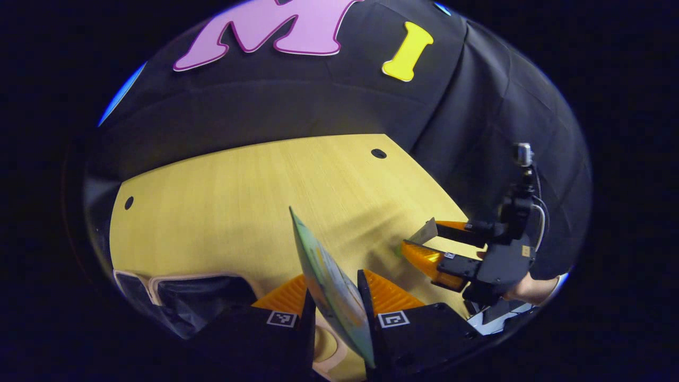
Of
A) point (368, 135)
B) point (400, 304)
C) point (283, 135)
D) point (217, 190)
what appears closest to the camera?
point (400, 304)

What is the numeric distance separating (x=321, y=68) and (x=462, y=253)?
64.9 centimetres

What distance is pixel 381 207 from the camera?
0.396 metres

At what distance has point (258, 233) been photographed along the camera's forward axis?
0.954ft

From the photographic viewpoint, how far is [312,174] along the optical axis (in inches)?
16.87

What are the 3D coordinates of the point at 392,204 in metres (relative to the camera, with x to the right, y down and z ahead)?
(0.135, 0.030, 0.408)

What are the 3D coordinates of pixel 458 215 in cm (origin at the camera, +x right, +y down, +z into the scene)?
(37.0, 7.6, 42.7)

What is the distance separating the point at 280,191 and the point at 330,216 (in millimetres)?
131

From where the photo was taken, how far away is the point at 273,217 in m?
0.323

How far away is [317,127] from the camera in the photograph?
0.515 m

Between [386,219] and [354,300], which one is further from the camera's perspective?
[386,219]

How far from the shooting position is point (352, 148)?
556 millimetres

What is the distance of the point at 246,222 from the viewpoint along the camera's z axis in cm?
30.1

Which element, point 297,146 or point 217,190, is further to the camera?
point 297,146

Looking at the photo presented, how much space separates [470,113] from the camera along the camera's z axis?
1.760 ft

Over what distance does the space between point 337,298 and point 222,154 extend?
528 mm

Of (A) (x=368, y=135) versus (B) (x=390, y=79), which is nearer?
(B) (x=390, y=79)

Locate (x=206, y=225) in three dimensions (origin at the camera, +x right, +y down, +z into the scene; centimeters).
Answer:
(-27.5, 7.5, 26.8)

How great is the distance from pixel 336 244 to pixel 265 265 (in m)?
0.139

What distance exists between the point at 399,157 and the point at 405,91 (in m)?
0.294

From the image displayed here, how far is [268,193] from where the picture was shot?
36.1cm

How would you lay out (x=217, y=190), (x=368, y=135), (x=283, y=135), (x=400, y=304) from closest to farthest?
(x=400, y=304) < (x=217, y=190) < (x=283, y=135) < (x=368, y=135)

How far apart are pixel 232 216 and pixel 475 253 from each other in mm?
616
